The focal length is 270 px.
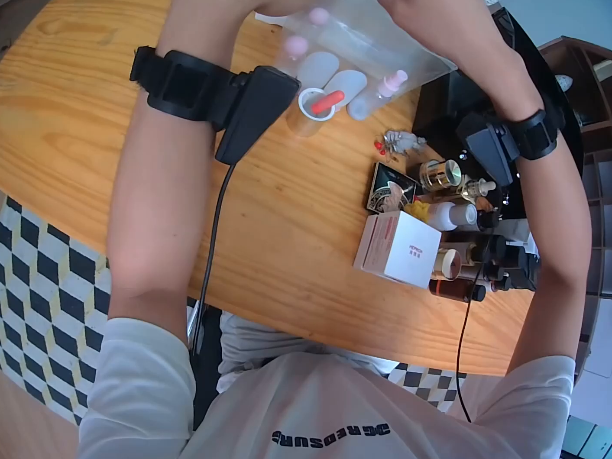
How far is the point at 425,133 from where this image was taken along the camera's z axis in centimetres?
38.2

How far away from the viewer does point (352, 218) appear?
337mm

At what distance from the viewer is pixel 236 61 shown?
0.972 feet

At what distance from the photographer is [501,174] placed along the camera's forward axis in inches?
7.40

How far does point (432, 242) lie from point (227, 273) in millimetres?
241

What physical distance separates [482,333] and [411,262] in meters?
0.34

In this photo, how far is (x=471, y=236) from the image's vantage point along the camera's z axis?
1.174ft

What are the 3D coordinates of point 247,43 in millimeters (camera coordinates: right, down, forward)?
(-79, -275, 315)

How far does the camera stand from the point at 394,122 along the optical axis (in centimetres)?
36.8

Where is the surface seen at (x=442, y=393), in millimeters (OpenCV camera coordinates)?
(1008, 1154, 1460)

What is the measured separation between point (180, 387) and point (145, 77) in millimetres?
208

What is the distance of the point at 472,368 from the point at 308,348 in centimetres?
36.1

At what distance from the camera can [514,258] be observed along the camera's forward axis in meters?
0.34

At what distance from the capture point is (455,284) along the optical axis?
13.35 inches

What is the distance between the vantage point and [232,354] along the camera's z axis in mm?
480

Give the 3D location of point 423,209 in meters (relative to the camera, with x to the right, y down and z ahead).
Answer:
(0.153, -0.026, 0.321)

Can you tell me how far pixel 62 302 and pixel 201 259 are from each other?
3.571 ft
